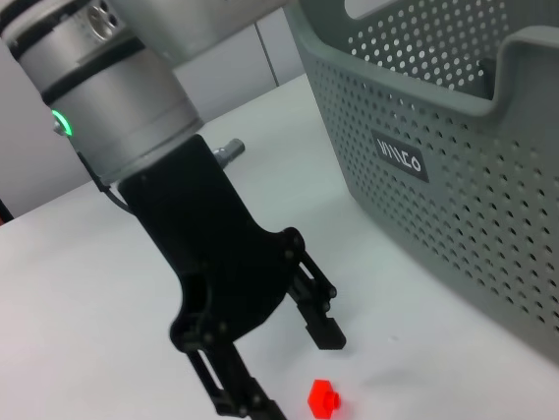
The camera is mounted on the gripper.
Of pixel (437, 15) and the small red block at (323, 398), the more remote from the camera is pixel (437, 15).
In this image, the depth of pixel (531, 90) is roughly 0.212 m.
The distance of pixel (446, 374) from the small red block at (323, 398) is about 0.070 m.
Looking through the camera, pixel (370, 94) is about 0.334 m away.
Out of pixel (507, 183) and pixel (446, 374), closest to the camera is pixel (507, 183).
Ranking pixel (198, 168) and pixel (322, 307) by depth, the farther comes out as pixel (322, 307).
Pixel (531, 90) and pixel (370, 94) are 0.130 m apart.
